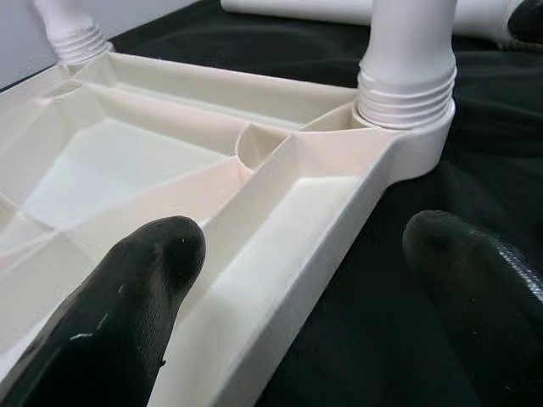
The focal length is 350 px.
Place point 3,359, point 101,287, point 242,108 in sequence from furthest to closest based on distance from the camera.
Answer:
point 242,108 → point 3,359 → point 101,287

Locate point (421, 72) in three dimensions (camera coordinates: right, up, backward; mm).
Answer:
(72, 66, -170)

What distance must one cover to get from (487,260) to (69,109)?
333mm

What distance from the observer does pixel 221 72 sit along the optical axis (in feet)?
0.869

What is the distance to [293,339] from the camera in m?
0.148

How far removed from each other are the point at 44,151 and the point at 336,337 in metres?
0.271

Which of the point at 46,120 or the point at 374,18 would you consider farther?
the point at 46,120

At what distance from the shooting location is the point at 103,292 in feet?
0.199

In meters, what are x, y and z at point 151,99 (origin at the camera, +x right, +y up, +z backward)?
(-0.098, 0.083, -0.271)

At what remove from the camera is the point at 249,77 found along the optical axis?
25.0 cm

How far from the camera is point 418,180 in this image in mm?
205

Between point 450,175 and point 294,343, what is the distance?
133 mm

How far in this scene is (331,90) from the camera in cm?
21.9

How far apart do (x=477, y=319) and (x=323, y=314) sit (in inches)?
3.54

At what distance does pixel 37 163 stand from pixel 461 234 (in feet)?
0.995

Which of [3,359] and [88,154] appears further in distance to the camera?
[88,154]

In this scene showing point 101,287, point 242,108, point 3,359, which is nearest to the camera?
point 101,287

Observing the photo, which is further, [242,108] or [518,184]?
[242,108]

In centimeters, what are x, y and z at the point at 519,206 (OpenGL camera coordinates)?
(12.9, -0.1, -18.1)

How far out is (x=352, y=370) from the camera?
13.3 cm

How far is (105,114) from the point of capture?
317 mm

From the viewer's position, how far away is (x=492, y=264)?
0.069 metres
